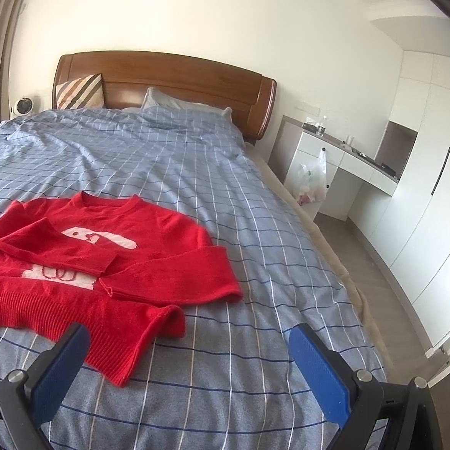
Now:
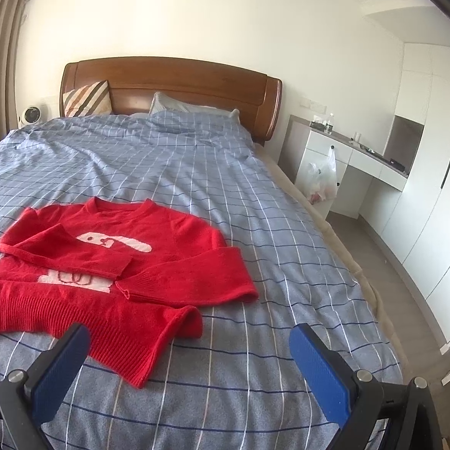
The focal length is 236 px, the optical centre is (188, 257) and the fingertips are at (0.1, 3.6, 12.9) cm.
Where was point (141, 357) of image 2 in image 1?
[124, 356]
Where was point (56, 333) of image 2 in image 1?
[39, 330]
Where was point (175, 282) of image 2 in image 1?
[159, 280]
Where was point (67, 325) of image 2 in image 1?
[50, 322]
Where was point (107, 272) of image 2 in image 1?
[91, 268]
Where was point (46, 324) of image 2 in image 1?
[29, 320]
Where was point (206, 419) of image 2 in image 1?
[188, 419]
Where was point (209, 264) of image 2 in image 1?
[195, 263]
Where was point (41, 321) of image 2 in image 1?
[24, 317]
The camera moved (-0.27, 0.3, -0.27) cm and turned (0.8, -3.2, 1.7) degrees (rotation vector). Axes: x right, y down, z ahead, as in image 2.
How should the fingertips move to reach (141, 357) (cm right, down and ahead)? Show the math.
Match in image 1: (124, 356)
Lens distortion: too large to triangulate
Depth ≈ 25.1 cm
Right of the camera ≈ -5.4 cm
Down from the camera ≈ 11.5 cm
Offset = (right, down, depth) - fingertips = (-5.4, 11.5, 25.1) - (0.1, 3.6, 12.9) = (-5.5, 7.9, 12.2) cm
Is that point where the fingertips would close? no
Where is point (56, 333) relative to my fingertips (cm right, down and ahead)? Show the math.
Match in image 1: (39, 330)
Lens distortion: too large to triangulate
Depth ≈ 25.0 cm
Right of the camera ≈ -16.5 cm
Down from the camera ≈ 9.5 cm
Offset = (right, down, depth) - fingertips = (-16.5, 9.5, 25.0) - (0.1, 3.6, 12.9) = (-16.6, 5.9, 12.1) cm
Is that point where the fingertips would close? no
